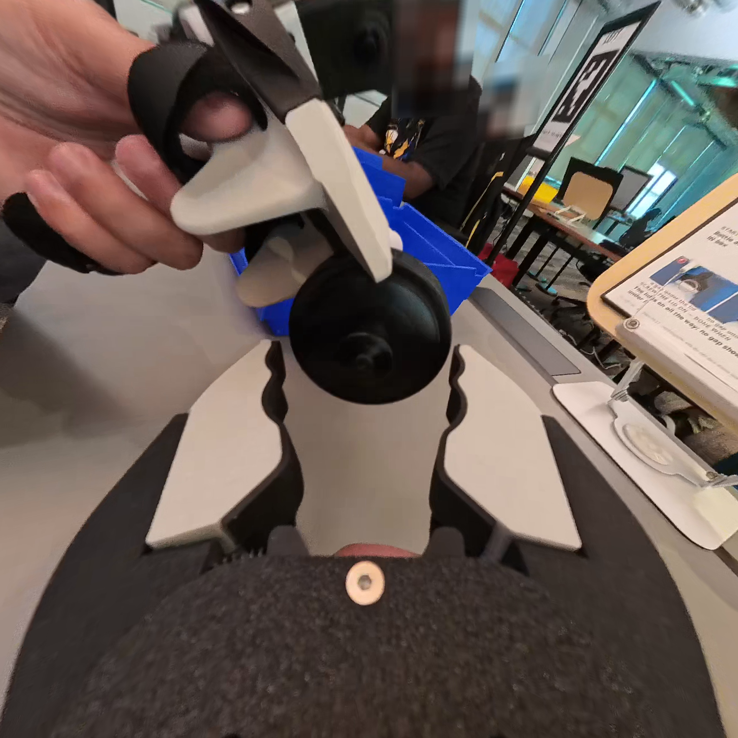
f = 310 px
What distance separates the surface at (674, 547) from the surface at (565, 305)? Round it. 332 cm or so.
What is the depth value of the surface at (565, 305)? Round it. Around 307 cm.
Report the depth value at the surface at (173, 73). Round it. Somewhere near 9 cm.
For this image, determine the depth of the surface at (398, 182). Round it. 77 cm or so.
